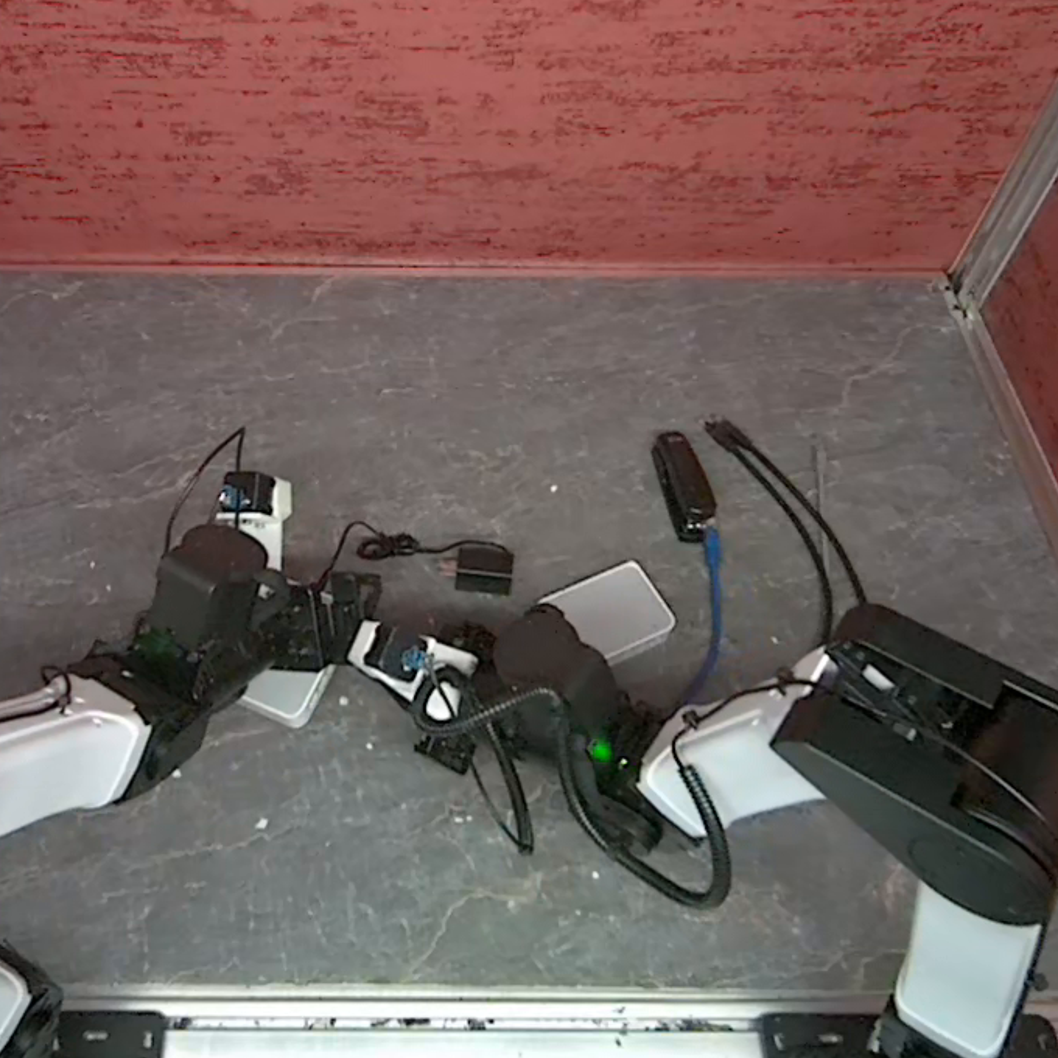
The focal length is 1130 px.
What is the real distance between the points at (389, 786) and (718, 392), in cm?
52.5
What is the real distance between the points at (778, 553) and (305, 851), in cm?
49.0
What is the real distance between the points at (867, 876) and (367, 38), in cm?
80.6
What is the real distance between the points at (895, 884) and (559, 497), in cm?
40.8
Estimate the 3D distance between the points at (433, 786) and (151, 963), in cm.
23.9
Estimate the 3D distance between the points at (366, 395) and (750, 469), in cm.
38.0
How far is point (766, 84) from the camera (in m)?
1.09
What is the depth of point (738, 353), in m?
1.18
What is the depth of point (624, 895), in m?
0.83
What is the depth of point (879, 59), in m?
1.07
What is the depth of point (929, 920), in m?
0.59
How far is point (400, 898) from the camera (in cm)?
82.8
